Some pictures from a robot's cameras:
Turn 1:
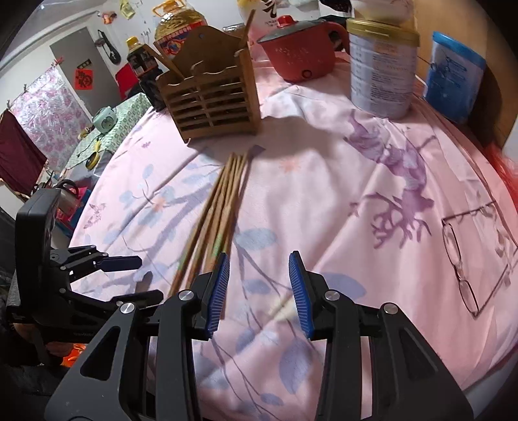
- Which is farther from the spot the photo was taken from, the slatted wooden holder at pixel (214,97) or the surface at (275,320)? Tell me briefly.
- That's the slatted wooden holder at pixel (214,97).
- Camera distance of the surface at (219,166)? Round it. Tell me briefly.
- Roughly 0.29 meters from the viewpoint.
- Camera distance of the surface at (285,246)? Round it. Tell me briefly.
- 0.20 meters, roughly.
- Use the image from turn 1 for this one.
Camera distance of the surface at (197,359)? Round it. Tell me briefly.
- Maybe 0.15 meters.
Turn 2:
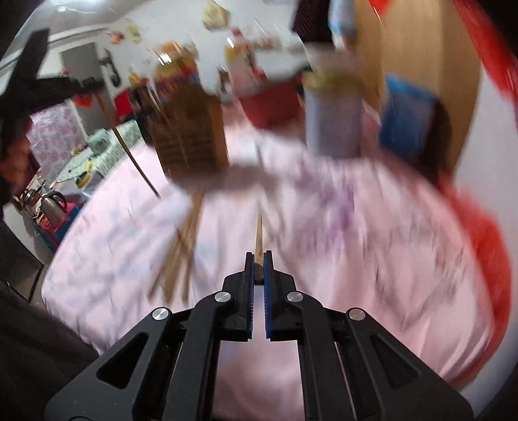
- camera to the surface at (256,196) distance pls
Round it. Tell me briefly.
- About 0.34 meters from the camera.
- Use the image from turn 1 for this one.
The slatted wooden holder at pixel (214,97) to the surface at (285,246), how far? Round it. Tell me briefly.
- Around 0.24 meters, point to point.
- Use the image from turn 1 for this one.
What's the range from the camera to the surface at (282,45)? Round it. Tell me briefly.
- 0.30 meters.
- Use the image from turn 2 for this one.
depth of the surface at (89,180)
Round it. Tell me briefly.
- Maybe 1.15 meters.
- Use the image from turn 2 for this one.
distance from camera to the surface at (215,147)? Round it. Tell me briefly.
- About 0.36 meters.
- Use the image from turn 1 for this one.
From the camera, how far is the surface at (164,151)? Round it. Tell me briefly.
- Approximately 0.36 meters.
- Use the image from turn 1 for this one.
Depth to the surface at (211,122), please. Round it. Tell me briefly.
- 0.30 meters.
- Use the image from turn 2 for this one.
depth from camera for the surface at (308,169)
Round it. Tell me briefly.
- Approximately 0.38 meters.
